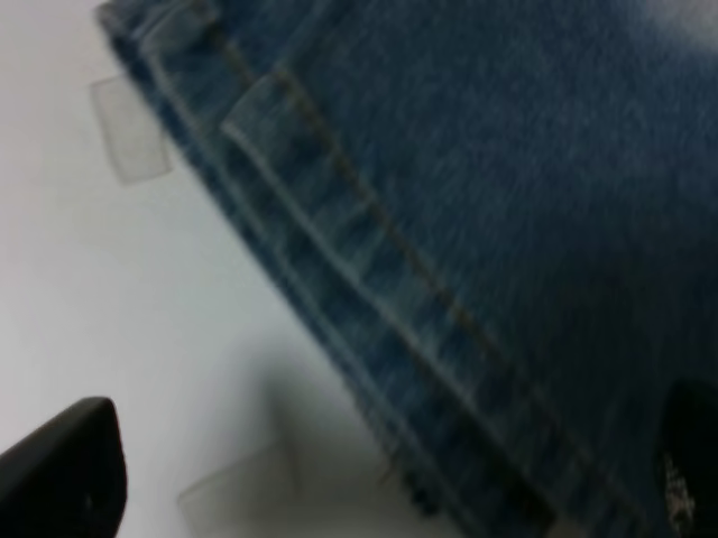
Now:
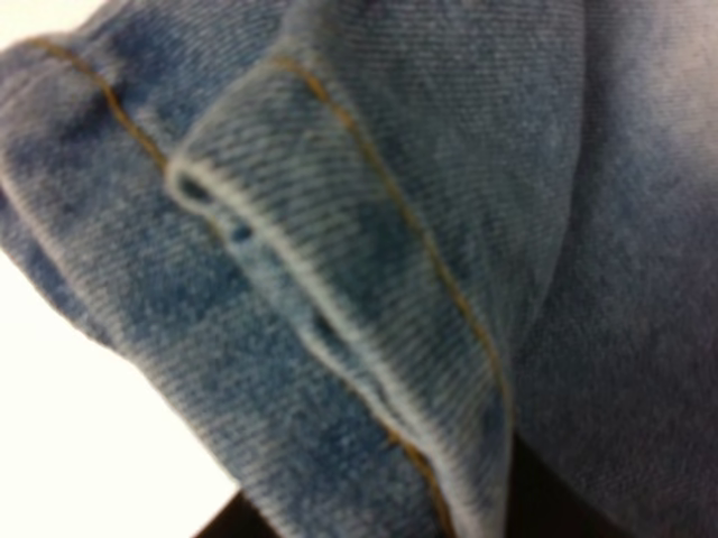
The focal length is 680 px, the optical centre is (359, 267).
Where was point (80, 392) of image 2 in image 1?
out of view
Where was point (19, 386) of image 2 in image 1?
out of view
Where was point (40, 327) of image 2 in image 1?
out of view
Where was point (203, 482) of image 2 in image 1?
out of view
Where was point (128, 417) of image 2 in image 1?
out of view
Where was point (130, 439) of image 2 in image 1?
out of view
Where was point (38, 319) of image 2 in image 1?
out of view
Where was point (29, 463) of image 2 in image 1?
out of view
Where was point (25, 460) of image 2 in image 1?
out of view
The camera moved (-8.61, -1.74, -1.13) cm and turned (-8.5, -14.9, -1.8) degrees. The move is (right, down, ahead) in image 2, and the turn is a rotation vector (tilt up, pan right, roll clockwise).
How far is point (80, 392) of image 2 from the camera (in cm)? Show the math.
Match in image 1: out of view, so can't triangulate
Depth: about 21.7 cm
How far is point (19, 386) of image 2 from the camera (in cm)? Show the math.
Match in image 1: out of view, so can't triangulate
Depth: about 21.8 cm
